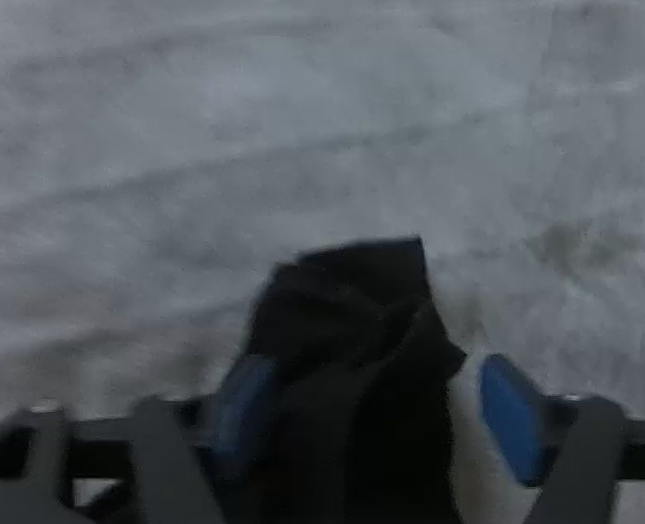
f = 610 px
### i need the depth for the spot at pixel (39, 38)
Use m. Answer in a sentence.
By my estimate, the spot at pixel (39, 38) is 0.220 meters from the camera.

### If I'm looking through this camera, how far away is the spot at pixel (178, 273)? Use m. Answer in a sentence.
Looking through the camera, the spot at pixel (178, 273) is about 0.204 meters away.

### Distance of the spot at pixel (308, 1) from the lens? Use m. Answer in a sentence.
The range from the camera to the spot at pixel (308, 1) is 0.254 meters.

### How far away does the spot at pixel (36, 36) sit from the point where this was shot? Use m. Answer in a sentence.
Seen from the camera, the spot at pixel (36, 36) lies at a depth of 0.220 meters.

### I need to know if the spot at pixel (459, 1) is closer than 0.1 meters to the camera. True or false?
false

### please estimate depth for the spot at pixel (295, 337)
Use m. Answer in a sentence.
From where the picture was taken, the spot at pixel (295, 337) is about 0.179 meters away.

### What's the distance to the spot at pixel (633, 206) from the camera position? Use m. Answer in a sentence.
Along the camera's viewing axis, the spot at pixel (633, 206) is 0.255 meters out.

